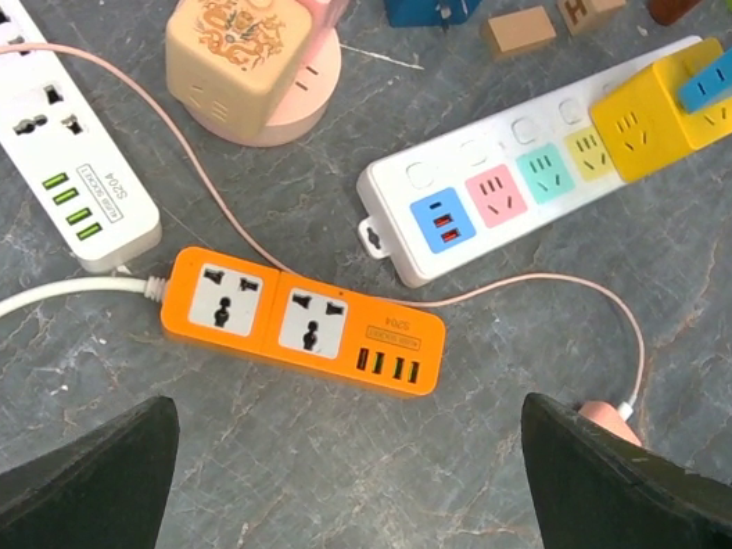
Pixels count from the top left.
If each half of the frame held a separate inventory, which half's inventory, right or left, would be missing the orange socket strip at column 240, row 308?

right

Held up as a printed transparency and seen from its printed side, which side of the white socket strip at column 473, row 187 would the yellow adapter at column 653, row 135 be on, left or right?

right

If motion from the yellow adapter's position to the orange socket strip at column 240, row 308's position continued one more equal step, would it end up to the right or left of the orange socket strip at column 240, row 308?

left

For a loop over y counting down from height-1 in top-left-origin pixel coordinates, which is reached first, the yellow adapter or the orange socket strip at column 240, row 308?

the orange socket strip

